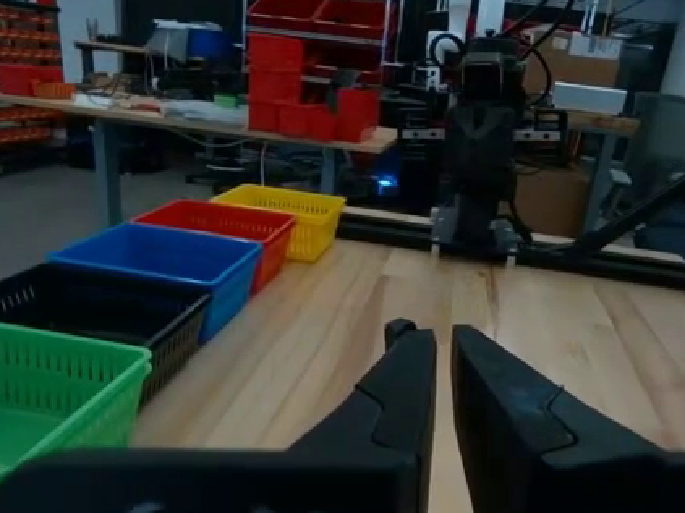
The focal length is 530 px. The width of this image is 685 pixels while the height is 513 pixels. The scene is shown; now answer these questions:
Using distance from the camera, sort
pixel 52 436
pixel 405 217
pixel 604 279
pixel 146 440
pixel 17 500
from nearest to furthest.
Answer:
pixel 17 500
pixel 52 436
pixel 146 440
pixel 604 279
pixel 405 217

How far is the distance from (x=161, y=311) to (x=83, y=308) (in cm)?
7.5

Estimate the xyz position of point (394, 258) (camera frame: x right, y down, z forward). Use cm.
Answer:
(7.5, 0.2, 73.8)

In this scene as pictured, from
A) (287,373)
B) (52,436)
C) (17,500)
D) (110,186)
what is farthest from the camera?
(110,186)

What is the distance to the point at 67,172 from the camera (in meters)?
4.371

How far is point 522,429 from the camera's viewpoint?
63 millimetres

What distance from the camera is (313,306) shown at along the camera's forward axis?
0.578 meters

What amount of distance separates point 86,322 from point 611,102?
226.9cm

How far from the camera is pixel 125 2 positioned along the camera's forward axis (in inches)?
156.30

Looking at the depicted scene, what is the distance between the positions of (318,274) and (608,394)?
1.185ft

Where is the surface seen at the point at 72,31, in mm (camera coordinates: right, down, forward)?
(-1972, -1655, 4104)

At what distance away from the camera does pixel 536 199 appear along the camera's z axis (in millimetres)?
2618

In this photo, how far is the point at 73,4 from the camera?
404.8cm

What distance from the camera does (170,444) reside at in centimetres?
35.4

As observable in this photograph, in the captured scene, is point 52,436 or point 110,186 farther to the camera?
point 110,186

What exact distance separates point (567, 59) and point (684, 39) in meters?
1.818

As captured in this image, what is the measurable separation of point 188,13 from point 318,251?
12.266 feet

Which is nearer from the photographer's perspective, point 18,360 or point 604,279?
point 18,360

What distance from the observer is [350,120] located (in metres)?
2.237

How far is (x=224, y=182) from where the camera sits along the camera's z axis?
12.593 feet

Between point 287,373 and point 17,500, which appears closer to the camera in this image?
point 17,500

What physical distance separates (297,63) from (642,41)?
3012mm

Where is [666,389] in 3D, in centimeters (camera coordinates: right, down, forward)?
(30.1, 12.4, 45.3)
